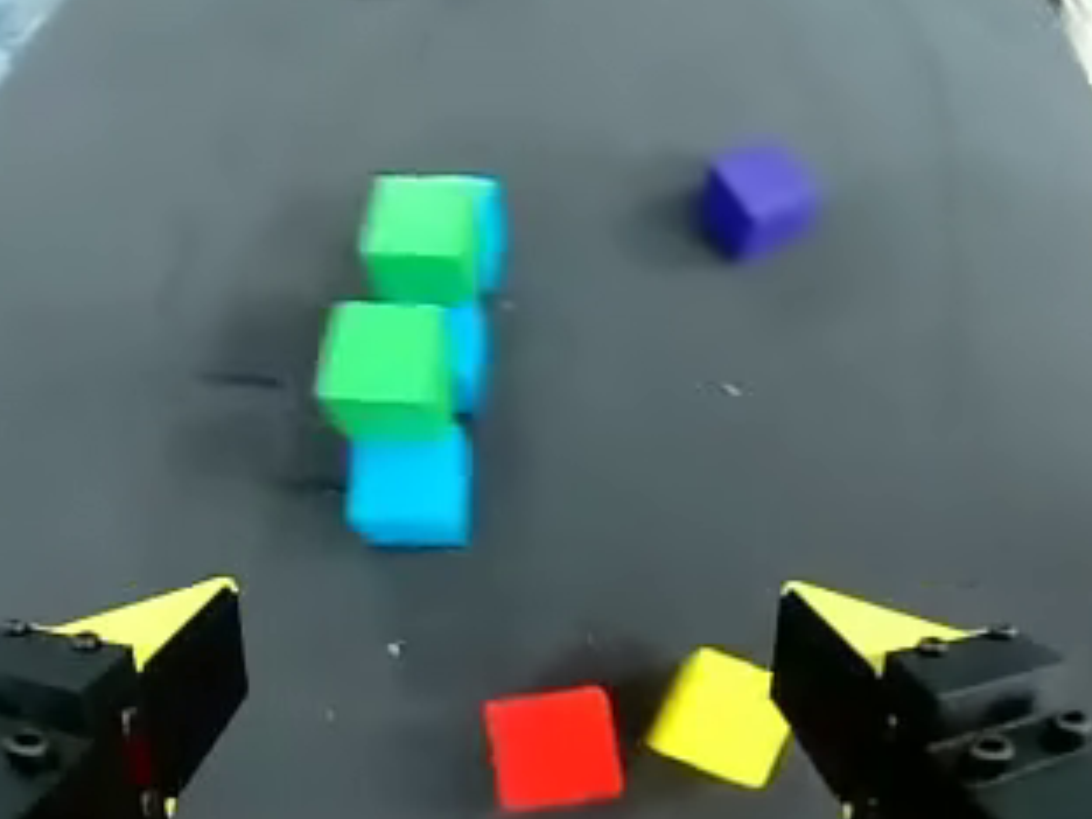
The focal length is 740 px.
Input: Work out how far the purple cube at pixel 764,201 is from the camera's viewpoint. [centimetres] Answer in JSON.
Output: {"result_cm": 25}
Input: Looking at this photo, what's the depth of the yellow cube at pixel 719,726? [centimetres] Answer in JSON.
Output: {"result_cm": 16}
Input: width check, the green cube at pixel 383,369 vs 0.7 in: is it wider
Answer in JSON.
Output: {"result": true}
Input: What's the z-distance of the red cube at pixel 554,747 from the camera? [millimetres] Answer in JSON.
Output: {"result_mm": 165}
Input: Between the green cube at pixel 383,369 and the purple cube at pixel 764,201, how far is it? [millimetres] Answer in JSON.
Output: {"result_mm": 146}
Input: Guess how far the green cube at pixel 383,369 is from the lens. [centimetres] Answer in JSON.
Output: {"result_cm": 19}
